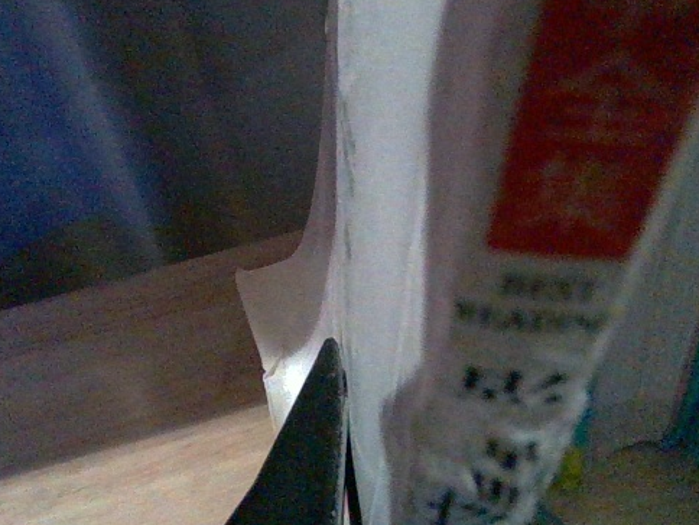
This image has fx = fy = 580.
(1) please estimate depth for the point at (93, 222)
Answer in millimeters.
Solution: ~389 millimeters
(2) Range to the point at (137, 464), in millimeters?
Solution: ~233 millimeters
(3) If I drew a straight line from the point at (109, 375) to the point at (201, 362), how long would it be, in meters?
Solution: ~0.048 meters
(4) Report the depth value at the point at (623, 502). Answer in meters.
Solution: ~0.192 meters
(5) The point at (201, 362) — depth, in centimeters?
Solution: ~27.9 centimeters
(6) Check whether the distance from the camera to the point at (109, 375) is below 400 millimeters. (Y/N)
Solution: Y
